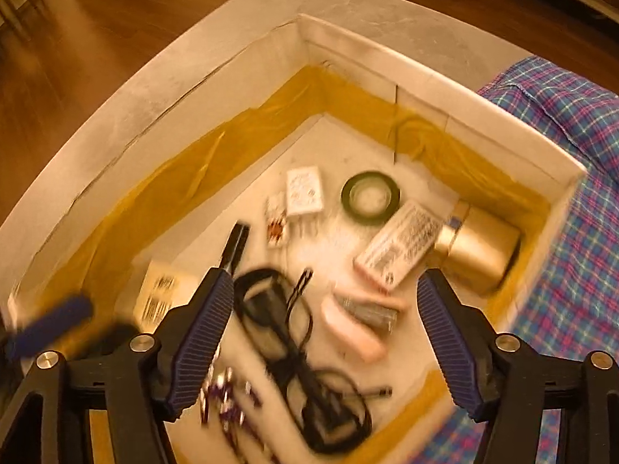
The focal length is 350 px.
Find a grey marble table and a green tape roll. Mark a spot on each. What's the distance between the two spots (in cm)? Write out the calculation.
Grey marble table: pixel (234, 26), depth ≈ 45.6 cm
Green tape roll: pixel (371, 195), depth ≈ 29.0 cm
Offset in the image plane ≈ 29.1 cm
Depth offset = 45.6 − 29.0 = 16.6 cm
Distance = √(offset in the image plane² + depth offset²) = √(29.1² + 16.6²) = 33.5 cm
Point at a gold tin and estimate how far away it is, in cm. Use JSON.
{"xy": [480, 247], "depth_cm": 20.8}
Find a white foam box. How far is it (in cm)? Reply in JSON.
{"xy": [485, 108], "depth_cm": 17.4}
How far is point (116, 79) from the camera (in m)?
1.22
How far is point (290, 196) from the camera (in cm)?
27.8
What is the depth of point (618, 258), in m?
0.22
